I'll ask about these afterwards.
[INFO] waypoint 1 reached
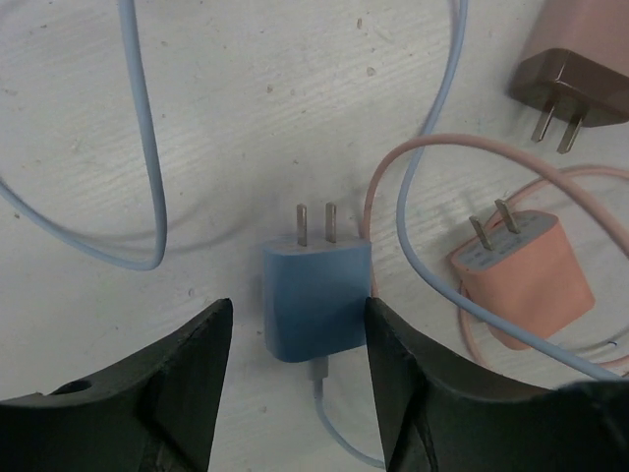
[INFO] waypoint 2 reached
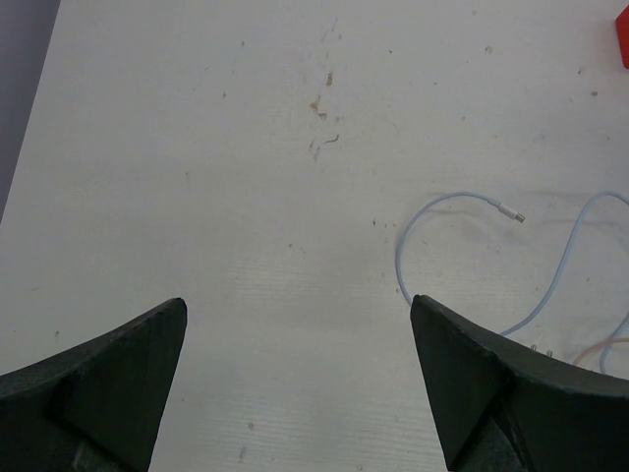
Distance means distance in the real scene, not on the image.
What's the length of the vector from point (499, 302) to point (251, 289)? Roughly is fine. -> Around 21 cm.
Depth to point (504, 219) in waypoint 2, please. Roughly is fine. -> Estimated at 34 cm.
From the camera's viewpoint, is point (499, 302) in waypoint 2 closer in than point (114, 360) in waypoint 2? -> No
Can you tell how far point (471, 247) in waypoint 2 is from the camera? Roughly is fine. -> It's about 34 cm away.
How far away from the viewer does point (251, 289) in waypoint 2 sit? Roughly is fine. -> About 34 cm from the camera.
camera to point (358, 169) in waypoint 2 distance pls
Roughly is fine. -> 36 cm from the camera.
